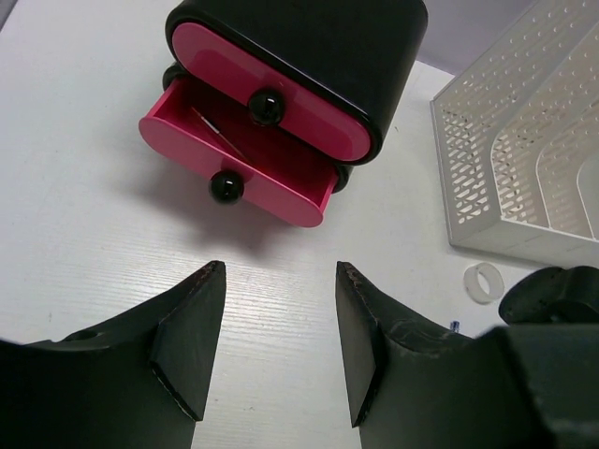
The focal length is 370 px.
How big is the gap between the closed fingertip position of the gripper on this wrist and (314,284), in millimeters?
273

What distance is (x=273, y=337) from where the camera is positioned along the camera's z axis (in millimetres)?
379

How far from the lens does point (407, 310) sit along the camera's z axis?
3.71 inches

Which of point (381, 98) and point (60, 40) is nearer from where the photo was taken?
point (381, 98)

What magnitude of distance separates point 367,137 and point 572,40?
292 mm

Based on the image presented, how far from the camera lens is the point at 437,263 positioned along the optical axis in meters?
0.491

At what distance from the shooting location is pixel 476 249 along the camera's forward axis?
52.5 cm

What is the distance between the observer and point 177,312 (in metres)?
0.091

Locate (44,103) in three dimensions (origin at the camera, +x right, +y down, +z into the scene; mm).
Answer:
(-263, -132, 386)

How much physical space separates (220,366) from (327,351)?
11.4 centimetres

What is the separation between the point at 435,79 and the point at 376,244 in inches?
14.08

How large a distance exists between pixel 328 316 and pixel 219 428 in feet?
0.510

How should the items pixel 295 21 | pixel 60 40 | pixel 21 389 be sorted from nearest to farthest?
pixel 21 389, pixel 295 21, pixel 60 40

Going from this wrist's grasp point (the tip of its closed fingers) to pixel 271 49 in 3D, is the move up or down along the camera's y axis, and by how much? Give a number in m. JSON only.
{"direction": "up", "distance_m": 0.150}

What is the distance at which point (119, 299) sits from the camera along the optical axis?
13.44 inches

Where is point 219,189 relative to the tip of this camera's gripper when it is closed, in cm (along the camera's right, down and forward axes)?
(-5.6, -4.9, 16.1)

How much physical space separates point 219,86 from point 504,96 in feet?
1.237

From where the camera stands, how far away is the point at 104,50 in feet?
1.422

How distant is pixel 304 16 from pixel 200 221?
0.727ft

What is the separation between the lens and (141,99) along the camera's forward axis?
42.6 cm

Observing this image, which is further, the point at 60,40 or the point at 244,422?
the point at 60,40

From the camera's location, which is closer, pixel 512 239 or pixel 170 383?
pixel 170 383

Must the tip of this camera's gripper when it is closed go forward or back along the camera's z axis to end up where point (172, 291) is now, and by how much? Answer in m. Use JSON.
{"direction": "back", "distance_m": 0.041}

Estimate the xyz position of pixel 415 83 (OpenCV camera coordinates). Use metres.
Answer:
(0.206, -0.243, 0.614)

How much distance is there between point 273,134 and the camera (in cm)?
35.8

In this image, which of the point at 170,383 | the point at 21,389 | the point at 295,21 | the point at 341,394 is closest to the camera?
the point at 21,389

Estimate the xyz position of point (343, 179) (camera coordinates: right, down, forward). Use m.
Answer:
(0.049, -0.047, 0.353)
